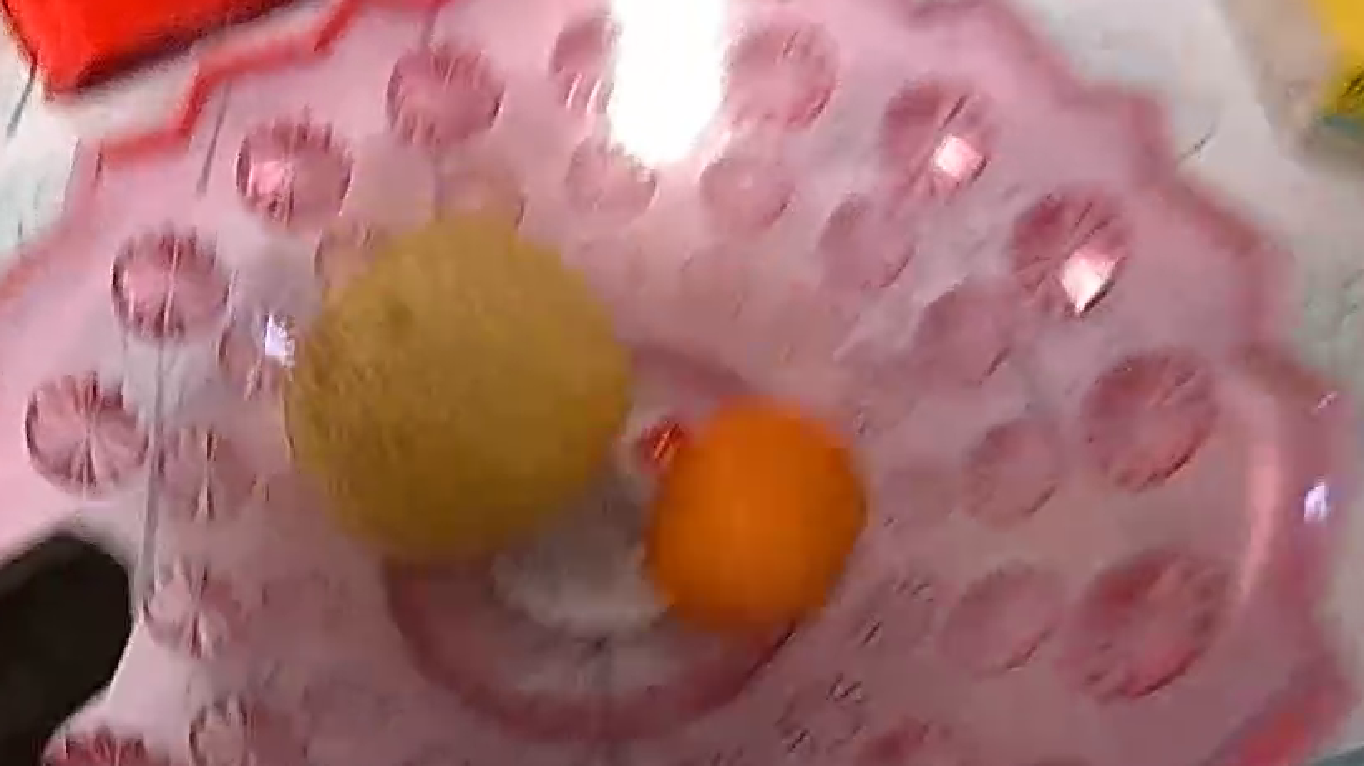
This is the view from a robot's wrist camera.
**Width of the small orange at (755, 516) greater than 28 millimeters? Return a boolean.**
True

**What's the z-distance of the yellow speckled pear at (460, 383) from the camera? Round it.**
17 centimeters

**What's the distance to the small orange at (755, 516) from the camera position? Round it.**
17 centimeters

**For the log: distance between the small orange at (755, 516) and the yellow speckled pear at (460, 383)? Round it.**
5 centimeters

